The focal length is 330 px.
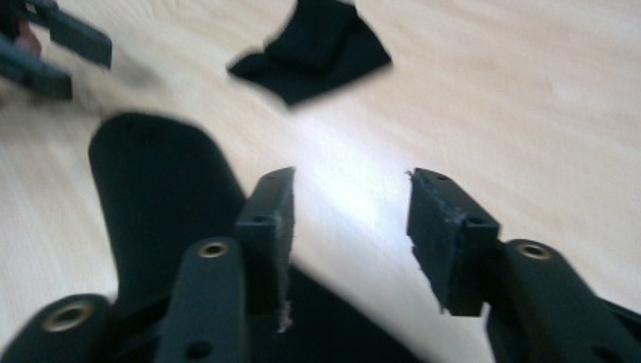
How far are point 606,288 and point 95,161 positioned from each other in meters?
0.302

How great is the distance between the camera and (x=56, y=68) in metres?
0.190

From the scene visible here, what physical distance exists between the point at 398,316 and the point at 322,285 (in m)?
0.039

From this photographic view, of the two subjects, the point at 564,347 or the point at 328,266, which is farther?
the point at 328,266

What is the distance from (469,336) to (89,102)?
312mm

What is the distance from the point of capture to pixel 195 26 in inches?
12.40

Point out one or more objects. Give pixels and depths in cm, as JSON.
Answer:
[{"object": "folded black sock", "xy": [315, 49], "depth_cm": 23.5}]

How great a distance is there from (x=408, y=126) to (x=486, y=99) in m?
0.058

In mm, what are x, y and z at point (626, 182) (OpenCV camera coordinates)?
(167, 1, 178)

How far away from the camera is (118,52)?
30.5 cm

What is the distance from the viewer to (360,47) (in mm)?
246

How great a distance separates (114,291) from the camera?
0.174 metres

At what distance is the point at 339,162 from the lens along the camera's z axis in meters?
0.206

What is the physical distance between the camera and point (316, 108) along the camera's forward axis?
0.770 ft

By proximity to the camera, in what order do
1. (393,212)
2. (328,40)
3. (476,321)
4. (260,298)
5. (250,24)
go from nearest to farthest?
(260,298), (476,321), (393,212), (328,40), (250,24)

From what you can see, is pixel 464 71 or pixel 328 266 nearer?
pixel 328 266

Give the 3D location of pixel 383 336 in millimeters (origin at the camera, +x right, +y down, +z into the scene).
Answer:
(29, 70, 148)

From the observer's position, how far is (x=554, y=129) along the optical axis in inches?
7.99
